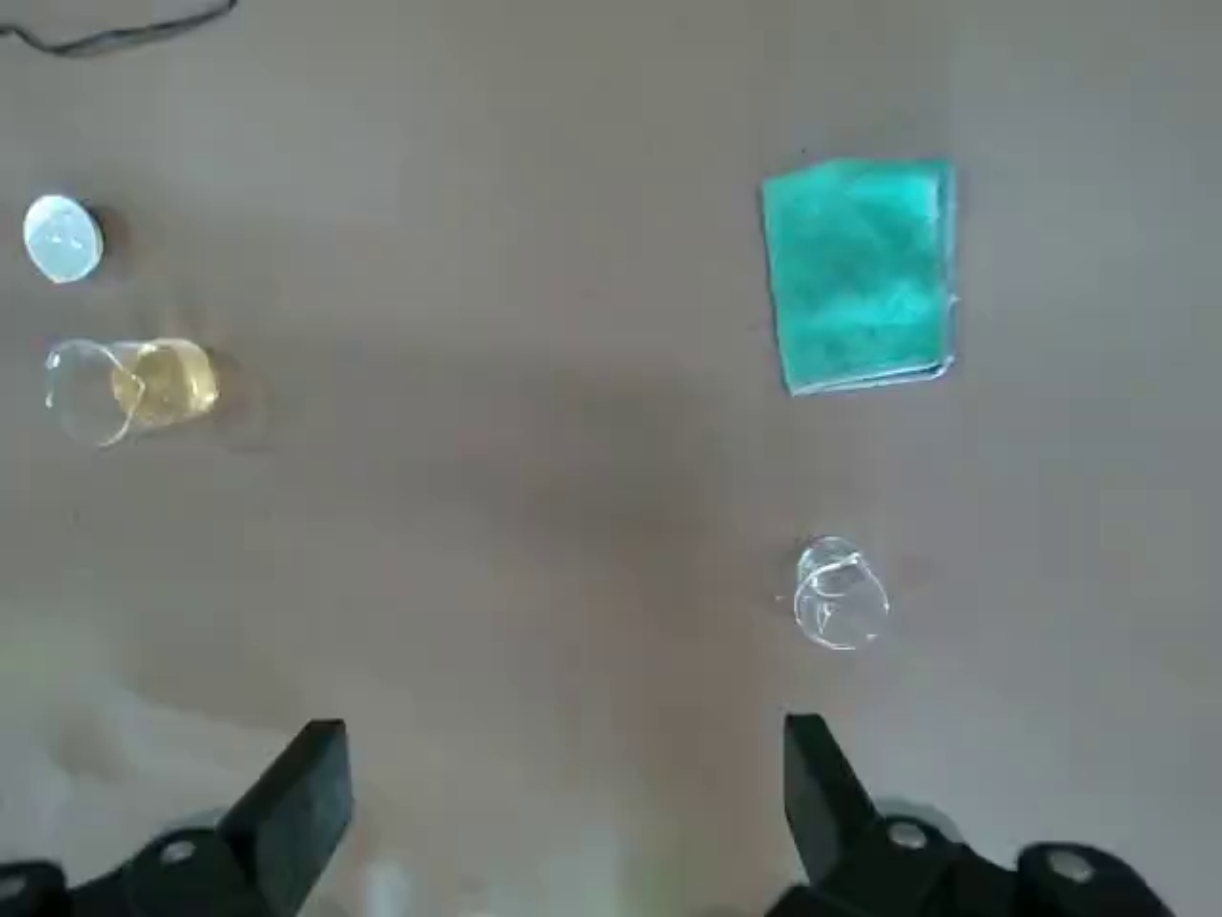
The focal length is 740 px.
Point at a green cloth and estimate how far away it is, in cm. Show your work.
Location: (860, 277)
Edges: (852, 159), (879, 385)
Size in the image = sqrt((879 - 852)**2 + (385 - 159)**2) = 228 px
Actual size ~ 14.8 cm
Depth = focal length * actual size / size in the image = 740 * 14.8 / 228 = 48.0 cm
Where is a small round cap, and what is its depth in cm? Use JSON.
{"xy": [63, 239], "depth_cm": 60.6}
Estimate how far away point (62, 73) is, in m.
0.593
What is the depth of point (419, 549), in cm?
62.0
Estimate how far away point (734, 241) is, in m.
0.513
